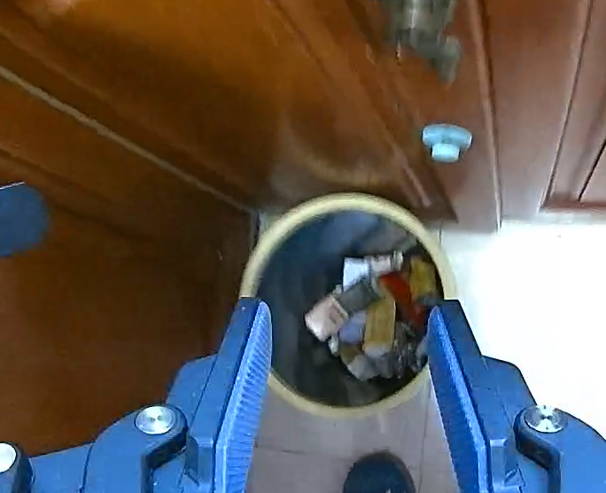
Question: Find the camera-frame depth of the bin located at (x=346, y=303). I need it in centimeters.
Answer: 69.6

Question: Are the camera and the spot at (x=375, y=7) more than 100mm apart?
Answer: yes

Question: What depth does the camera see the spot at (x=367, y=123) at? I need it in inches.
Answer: 16.5

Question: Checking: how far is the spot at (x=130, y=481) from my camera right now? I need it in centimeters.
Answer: 7.0

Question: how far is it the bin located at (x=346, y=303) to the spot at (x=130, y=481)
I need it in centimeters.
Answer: 63.2

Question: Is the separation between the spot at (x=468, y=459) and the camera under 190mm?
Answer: yes

